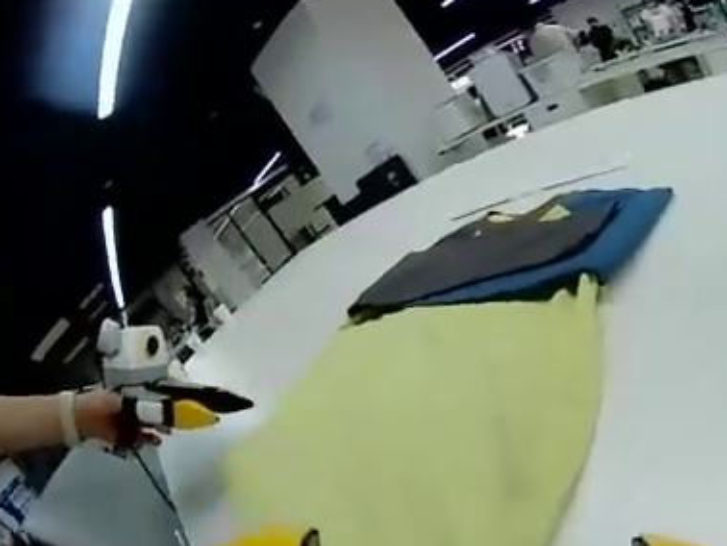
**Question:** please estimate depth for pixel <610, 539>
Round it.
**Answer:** About 0.1 meters.

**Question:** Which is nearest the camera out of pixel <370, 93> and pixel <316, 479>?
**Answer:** Pixel <316, 479>.

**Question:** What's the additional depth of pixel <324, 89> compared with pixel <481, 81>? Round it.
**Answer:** About 0.8 meters.

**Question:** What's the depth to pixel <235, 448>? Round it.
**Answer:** About 0.4 meters.

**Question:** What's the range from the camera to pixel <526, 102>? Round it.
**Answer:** About 2.2 meters.

